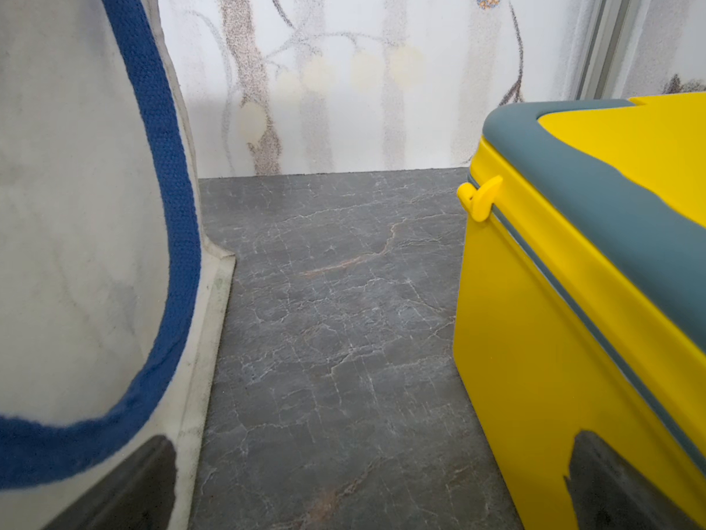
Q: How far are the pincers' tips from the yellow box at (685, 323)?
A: 8.0cm.
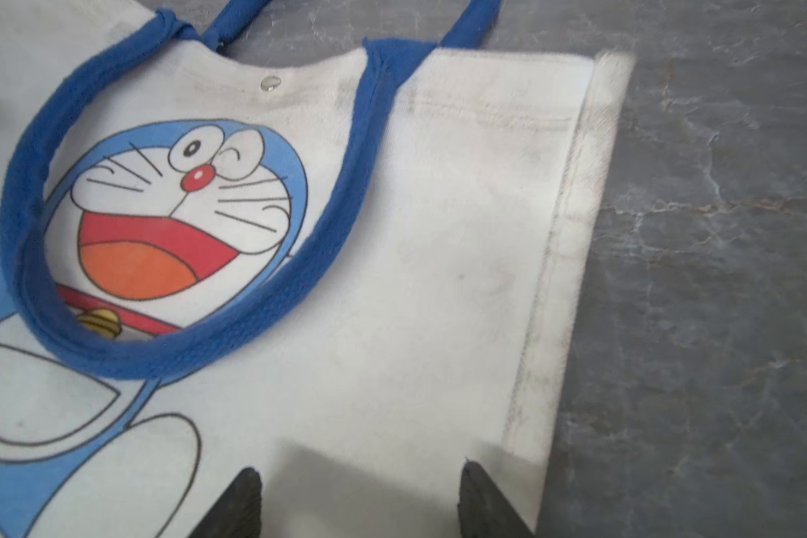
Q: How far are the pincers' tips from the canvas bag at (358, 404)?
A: 2.5cm.
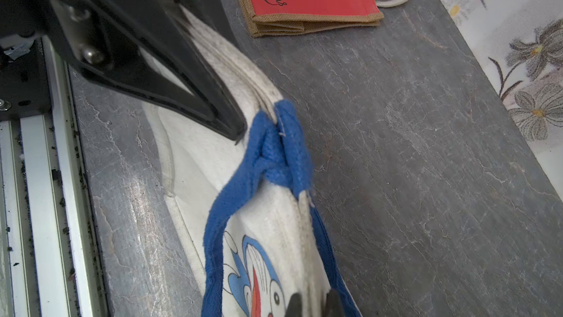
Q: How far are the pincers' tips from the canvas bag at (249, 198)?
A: 5.2cm.
